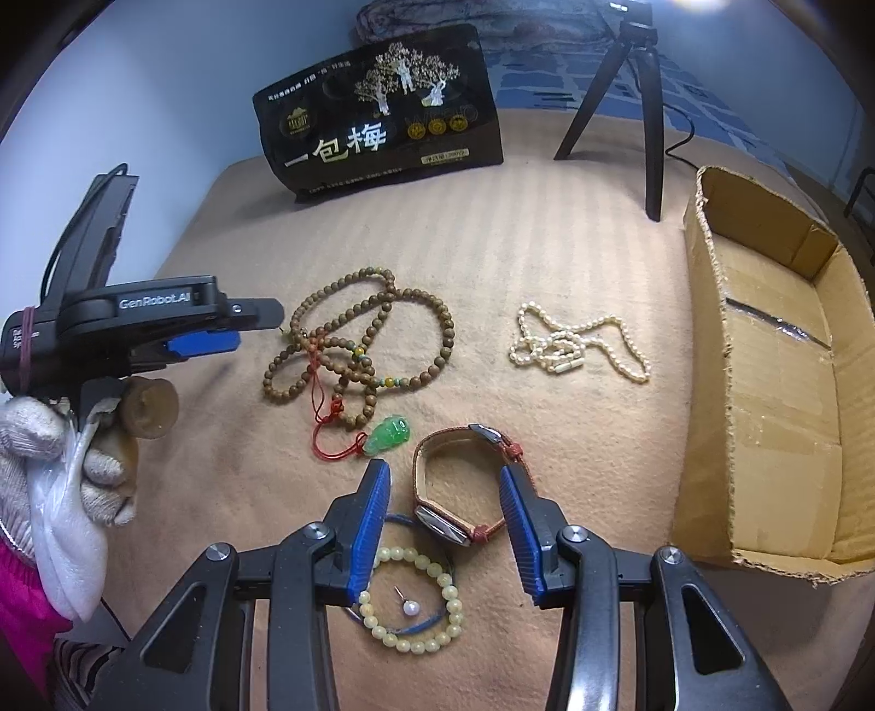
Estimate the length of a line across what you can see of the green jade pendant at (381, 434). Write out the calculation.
Actual size ~ 2.7 cm
Endpoints: (364, 442), (408, 424)
Apparent size = sqrt((408 - 364)**2 + (442 - 424)**2) = 48 px
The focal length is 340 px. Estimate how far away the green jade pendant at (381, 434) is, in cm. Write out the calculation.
Depth = focal length * actual size / apparent size = 340 * 2.7 / 48 = 19.1 cm
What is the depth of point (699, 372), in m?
0.143
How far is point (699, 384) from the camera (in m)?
0.141
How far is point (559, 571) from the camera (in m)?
0.064
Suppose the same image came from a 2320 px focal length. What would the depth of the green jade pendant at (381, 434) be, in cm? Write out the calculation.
Depth = focal length * actual size / apparent size = 2320 * 2.7 / 48 = 130.5 cm
